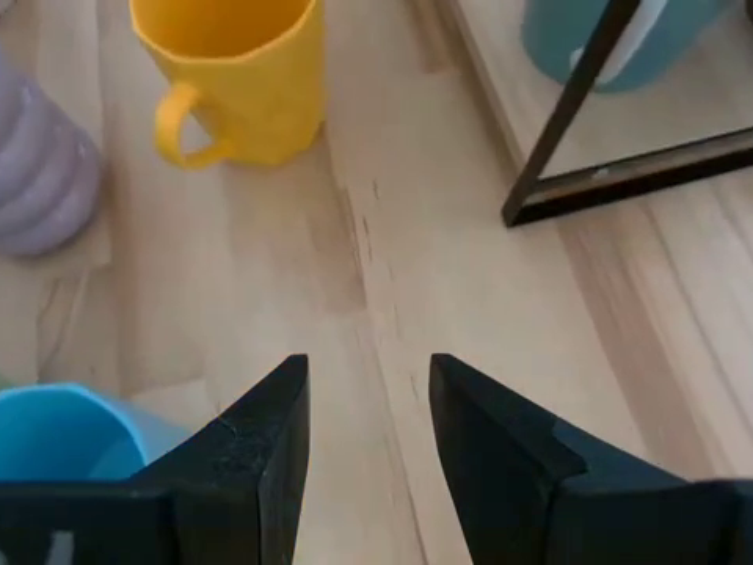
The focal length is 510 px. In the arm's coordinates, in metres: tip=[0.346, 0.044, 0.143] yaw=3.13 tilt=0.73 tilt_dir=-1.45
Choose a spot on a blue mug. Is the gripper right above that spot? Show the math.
Blue mug: pixel (667, 24)
Going straight down, the gripper lands at: (384, 433)
Gap right in the image ~ 0.120 m
Gap up in the image ~ 0.151 m
Image right, in the arm's axes = (cos(yaw), sin(yaw)) = (cos(3.13), sin(3.13)) = (-1.000, 0.012)
Image up, in the arm's axes = (-sin(yaw), cos(yaw)) = (-0.012, -1.000)
Move = gap right * image right + gap up * image up = 0.120 * (-1.000, 0.012) + 0.151 * (-0.012, -1.000) = (-0.122, -0.150) m
New position = tip + move = (0.346, 0.044) + (-0.122, -0.150) = (0.224, -0.106) m
Length of the move = sqrt((-0.122)**2 + (-0.150)**2) = 0.193 m
Lined up (within 0.02 m)? 0.193 >= 0.02, so no
